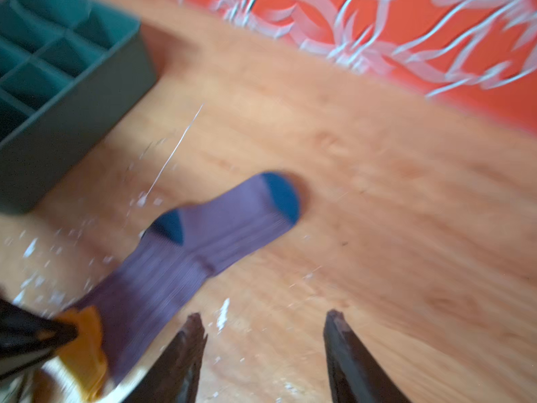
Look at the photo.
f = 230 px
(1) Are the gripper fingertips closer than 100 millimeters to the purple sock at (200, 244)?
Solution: no
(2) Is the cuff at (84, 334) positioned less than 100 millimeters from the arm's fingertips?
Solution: no
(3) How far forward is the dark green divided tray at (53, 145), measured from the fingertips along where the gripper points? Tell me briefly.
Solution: Still 222 millimeters.
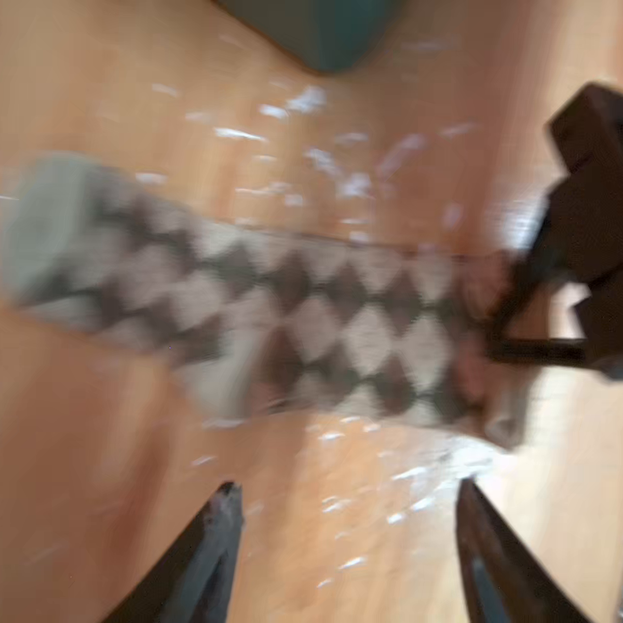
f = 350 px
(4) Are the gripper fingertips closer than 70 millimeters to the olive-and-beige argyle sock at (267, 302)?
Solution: no
